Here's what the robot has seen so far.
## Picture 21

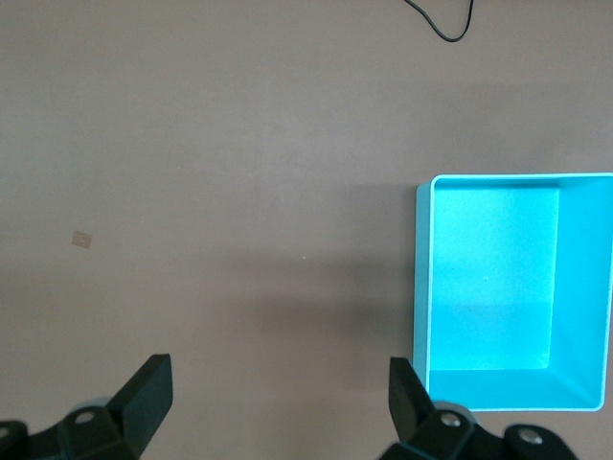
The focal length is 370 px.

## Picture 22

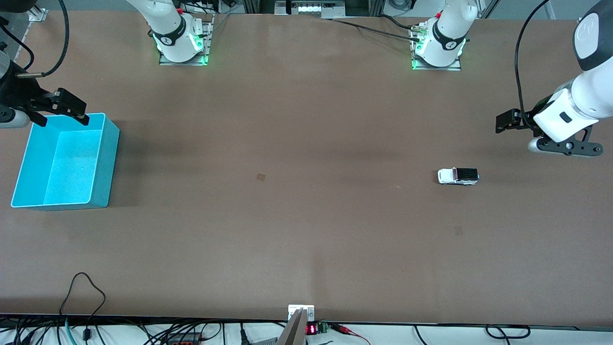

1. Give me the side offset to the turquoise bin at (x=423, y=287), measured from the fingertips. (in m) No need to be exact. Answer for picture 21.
right by 0.17 metres
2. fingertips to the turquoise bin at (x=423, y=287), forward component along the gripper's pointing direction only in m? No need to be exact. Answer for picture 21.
0.34 metres
